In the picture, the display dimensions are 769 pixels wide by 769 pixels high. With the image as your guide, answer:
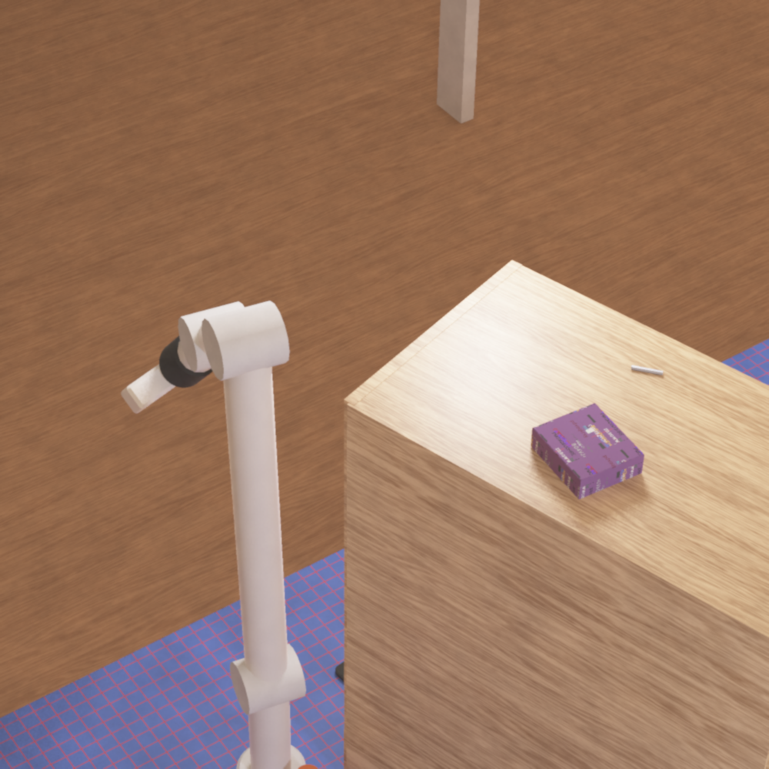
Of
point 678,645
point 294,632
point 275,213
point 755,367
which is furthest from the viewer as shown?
point 275,213

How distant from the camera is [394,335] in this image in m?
4.155

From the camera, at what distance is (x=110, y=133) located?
15.347 ft

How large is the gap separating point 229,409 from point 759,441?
1.760 ft

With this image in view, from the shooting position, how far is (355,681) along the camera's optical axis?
91.38 inches

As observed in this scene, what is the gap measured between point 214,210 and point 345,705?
2.253 meters

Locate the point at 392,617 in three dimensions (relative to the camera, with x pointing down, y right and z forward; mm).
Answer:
(255, 9, 2198)

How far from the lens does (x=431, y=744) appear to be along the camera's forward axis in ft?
7.508

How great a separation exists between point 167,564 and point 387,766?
135.8 centimetres

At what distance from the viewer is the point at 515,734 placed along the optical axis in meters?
2.166

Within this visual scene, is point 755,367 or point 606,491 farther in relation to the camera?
point 755,367

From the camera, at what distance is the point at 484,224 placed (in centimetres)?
443.8

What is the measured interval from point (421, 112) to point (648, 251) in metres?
0.717

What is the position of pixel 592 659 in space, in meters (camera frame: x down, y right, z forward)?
(0.275, 0.208, 2.005)

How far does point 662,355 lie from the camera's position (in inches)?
82.77

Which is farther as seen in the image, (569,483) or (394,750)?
(394,750)

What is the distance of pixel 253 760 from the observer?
2407mm
